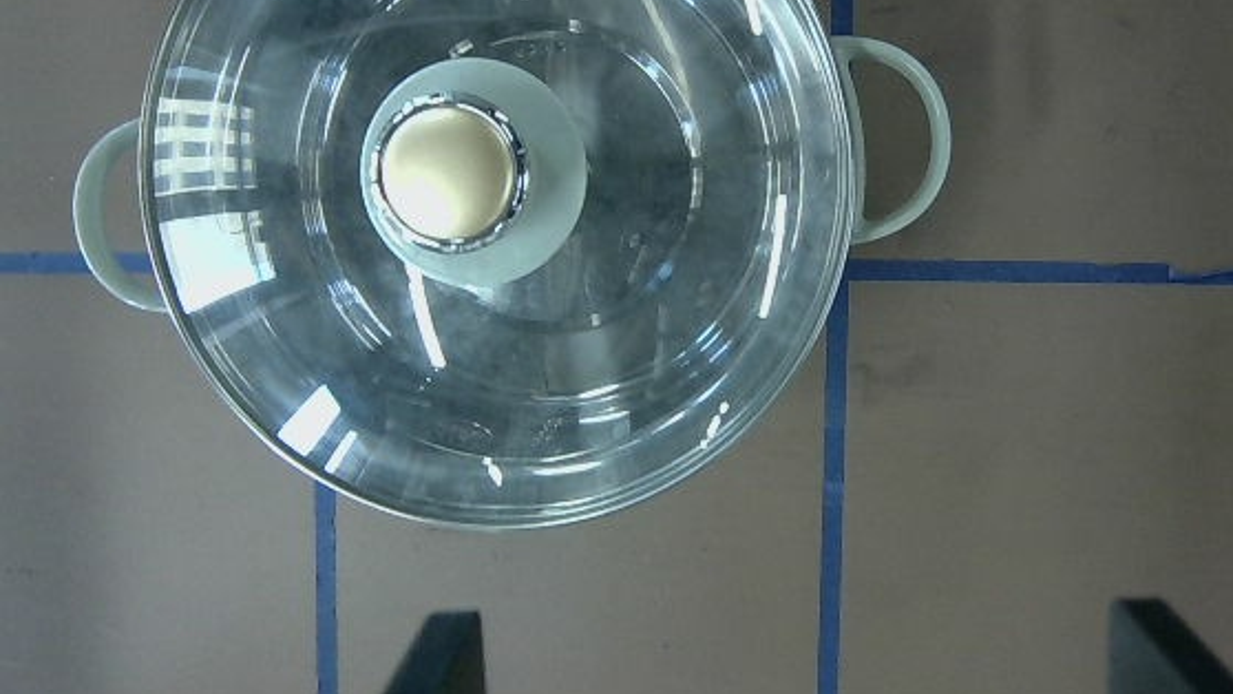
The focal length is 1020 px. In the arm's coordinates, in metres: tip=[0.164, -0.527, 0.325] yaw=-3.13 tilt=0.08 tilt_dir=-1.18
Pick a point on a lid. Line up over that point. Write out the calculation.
Lid: pixel (498, 191)
Where the gripper would land: (767, 415)
Gap right in the picture: about -0.074 m
Gap up in the picture: about 0.073 m
Picture right, in the arm's axes = (cos(yaw), sin(yaw)) = (cos(-3.13), sin(-3.13)) = (-1.000, -0.012)
Picture up, in the arm's axes = (-sin(yaw), cos(yaw)) = (0.012, -1.000)
Move = gap right * picture right + gap up * picture up = -0.074 * (-1.000, -0.012) + 0.073 * (0.012, -1.000) = (0.075, -0.072) m
New position = tip + move = (0.164, -0.527) + (0.075, -0.072) = (0.239, -0.599) m
Length of the move = sqrt(0.075^2 + (-0.072)^2) = 0.104 m
Lined up already (within 0.02 m)? 0.104 >= 0.02, so no
